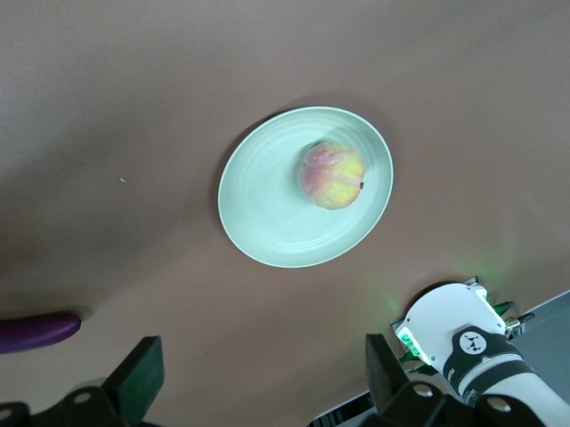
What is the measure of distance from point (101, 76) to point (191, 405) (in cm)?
58.5

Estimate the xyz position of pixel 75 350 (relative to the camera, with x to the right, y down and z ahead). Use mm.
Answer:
(-315, 201, 507)

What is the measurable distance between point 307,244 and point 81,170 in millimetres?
291

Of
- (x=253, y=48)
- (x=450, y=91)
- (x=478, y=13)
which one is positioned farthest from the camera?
(x=450, y=91)

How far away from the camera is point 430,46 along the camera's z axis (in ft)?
1.278

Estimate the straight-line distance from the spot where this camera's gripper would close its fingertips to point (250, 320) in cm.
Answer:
41.2

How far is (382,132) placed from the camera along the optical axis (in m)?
0.435

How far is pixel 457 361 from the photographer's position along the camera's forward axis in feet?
1.753

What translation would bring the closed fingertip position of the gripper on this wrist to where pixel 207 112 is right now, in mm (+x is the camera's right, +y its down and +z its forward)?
(-75, -171, 208)

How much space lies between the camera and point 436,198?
51.4cm

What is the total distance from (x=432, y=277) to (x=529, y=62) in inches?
14.07

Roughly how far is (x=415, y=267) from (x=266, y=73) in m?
0.404

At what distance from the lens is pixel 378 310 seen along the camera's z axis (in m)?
0.623

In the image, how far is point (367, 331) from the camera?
2.135ft

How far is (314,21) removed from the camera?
0.349m

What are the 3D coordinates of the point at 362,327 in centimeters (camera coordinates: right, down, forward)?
(14.1, 21.1, 64.0)

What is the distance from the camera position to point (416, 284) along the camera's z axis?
61.0 centimetres

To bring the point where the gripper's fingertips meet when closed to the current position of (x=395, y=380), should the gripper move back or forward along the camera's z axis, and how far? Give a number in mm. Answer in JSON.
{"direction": "back", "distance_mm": 50}

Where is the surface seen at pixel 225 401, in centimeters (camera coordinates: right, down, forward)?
(-11.9, 36.3, 66.5)

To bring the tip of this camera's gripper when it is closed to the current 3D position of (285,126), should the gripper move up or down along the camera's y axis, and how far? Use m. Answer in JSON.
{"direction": "up", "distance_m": 0.160}

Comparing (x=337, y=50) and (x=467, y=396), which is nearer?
(x=337, y=50)

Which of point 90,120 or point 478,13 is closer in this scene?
point 90,120

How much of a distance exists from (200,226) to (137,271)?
0.109 metres

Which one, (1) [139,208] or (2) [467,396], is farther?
(2) [467,396]

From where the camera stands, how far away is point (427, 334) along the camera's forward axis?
594 millimetres

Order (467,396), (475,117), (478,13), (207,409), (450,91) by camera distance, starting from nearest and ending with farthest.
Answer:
1. (478,13)
2. (450,91)
3. (475,117)
4. (467,396)
5. (207,409)

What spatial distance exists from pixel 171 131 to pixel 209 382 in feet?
1.521
